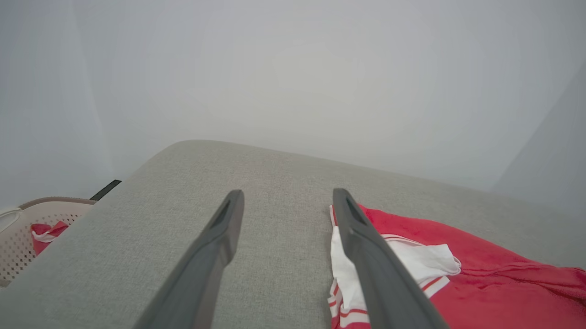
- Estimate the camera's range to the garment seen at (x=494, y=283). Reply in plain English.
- The garment seen at (x=494, y=283) has a depth from the camera of 0.271 m.
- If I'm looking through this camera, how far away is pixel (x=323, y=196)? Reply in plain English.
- In this image, the depth of pixel (x=323, y=196) is roughly 0.364 m.
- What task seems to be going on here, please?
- Handling or folding laundry
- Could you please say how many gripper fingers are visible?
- There are two gripper fingers visible.
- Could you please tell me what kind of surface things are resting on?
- A flat grey surface
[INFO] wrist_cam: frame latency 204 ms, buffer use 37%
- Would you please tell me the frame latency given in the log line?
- The frame latency is 204 ms.
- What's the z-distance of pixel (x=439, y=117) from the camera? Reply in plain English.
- From the viewpoint of this photo, pixel (x=439, y=117) is 0.648 m away.
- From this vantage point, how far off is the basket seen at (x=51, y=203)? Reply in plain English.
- The estimated depth of the basket seen at (x=51, y=203) from the camera is 0.593 m.
